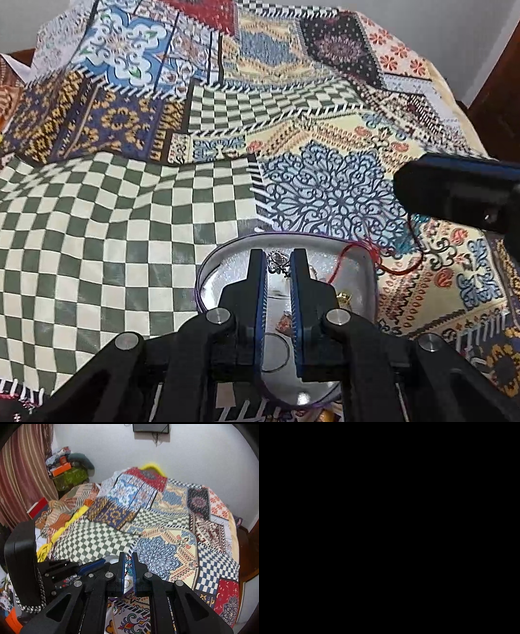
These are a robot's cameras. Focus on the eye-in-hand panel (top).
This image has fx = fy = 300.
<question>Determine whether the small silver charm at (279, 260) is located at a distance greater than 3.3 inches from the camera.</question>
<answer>Yes</answer>
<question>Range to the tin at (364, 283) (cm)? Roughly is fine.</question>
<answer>15 centimeters</answer>
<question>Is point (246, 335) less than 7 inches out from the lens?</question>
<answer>Yes</answer>
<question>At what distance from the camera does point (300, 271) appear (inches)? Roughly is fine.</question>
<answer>4 inches</answer>
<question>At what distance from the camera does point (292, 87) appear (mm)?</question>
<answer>371 millimeters</answer>
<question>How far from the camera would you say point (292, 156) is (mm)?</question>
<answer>234 millimeters</answer>
